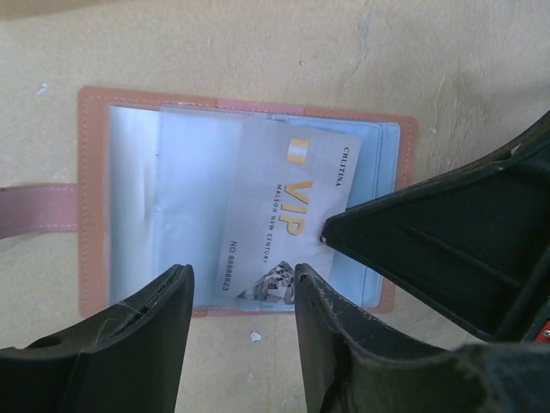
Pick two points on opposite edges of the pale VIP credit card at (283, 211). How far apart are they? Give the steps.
Actual span ≈ 8.7 cm
Opposite edges: (265, 300), (302, 127)
Span in the image = √((302 − 265)² + (300 − 127)²) = 177 px
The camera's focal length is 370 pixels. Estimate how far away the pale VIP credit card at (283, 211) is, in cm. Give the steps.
Distance from the camera = focal length × actual span / span in the image = 370 × 8.7 / 177 = 18.2 cm
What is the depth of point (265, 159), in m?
0.177
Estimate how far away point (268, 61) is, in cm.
17.4
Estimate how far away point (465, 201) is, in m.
0.136
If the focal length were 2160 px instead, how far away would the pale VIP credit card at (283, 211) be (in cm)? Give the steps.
Distance from the camera = focal length × actual span / span in the image = 2160 × 8.7 / 177 = 106.2 cm
